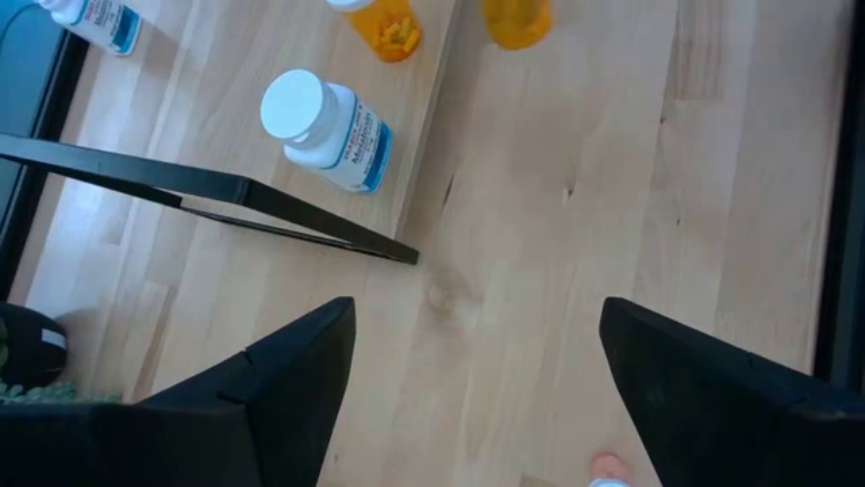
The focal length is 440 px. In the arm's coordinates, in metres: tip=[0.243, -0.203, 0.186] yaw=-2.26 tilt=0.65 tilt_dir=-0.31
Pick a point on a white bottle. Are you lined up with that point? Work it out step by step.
White bottle: at (331, 133)
Going straight down, the gripper lands at: (532, 347)
Error right in the image ≈ -0.094 m
Error up in the image ≈ 0.113 m
Image right, in the arm's axes = (cos(yaw), sin(yaw)) = (cos(-2.26), sin(-2.26)) = (-0.636, -0.772)
Image up, in the arm's axes = (-sin(yaw), cos(yaw)) = (0.772, -0.636)
Move = error right × image right + error up × image up = -0.094 × (-0.636, -0.772) + 0.113 × (0.772, -0.636) = (0.147, 0.001) m
New position = tip + move = (0.243, -0.203) + (0.147, 0.001) = (0.390, -0.202) m
Distance to move = √(0.147² + 0.001²) = 0.147 m
Lined up (within 0.02 m)? 0.147 ≥ 0.02, so no
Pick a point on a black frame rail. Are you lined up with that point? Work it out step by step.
Black frame rail: at (139, 176)
Going straight down, the gripper lands at: (532, 347)
Error right in the image ≈ -0.144 m
Error up in the image ≈ 0.066 m
Image right, in the arm's axes = (cos(yaw), sin(yaw)) = (cos(-2.26), sin(-2.26)) = (-0.636, -0.772)
Image up, in the arm's axes = (-sin(yaw), cos(yaw)) = (0.772, -0.636)
Move = error right × image right + error up × image up = -0.144 × (-0.636, -0.772) + 0.066 × (0.772, -0.636) = (0.143, 0.069) m
New position = tip + move = (0.243, -0.203) + (0.143, 0.069) = (0.386, -0.134) m
Distance to move = √(0.143² + 0.069²) = 0.159 m
Lined up (within 0.02 m)? 0.159 ≥ 0.02, so no
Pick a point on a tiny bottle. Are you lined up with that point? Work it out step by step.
Tiny bottle: at (395, 29)
Going straight down, the gripper lands at: (532, 347)
Error right in the image ≈ -0.072 m
Error up in the image ≈ 0.204 m
Image right, in the arm's axes = (cos(yaw), sin(yaw)) = (cos(-2.26), sin(-2.26)) = (-0.636, -0.772)
Image up, in the arm's axes = (-sin(yaw), cos(yaw)) = (0.772, -0.636)
Move = error right × image right + error up × image up = -0.072 × (-0.636, -0.772) + 0.204 × (0.772, -0.636) = (0.203, -0.074) m
New position = tip + move = (0.243, -0.203) + (0.203, -0.074) = (0.446, -0.277) m
Distance to move = √(0.203² + (-0.074)²) = 0.216 m
Lined up (within 0.02 m)? 0.216 ≥ 0.02, so no
